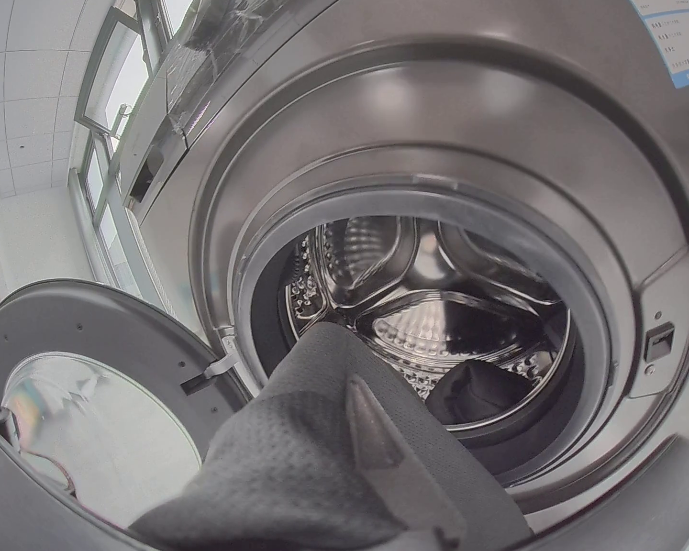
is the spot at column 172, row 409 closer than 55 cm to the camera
Yes
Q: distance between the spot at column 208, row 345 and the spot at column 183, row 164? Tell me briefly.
Around 22.0 cm, point to point.
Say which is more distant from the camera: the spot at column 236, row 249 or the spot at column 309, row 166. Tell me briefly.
The spot at column 236, row 249 is further.
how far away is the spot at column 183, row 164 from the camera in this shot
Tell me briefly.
It's roughly 18.5 cm from the lens.
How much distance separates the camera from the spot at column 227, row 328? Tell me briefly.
Looks like 27.1 cm.
